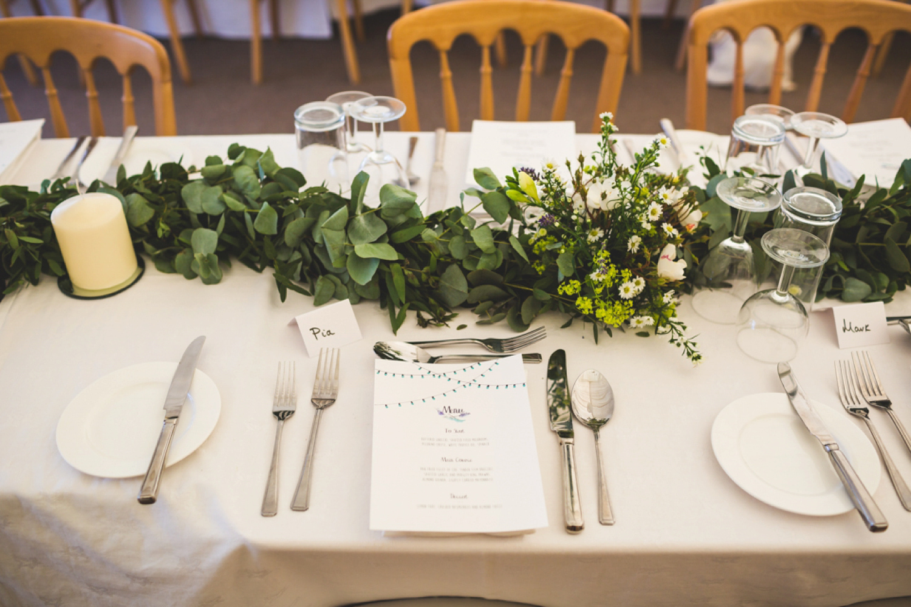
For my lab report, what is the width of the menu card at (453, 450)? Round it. About 16 centimetres
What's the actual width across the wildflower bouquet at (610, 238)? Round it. About 24 centimetres
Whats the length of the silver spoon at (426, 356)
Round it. About 16 centimetres
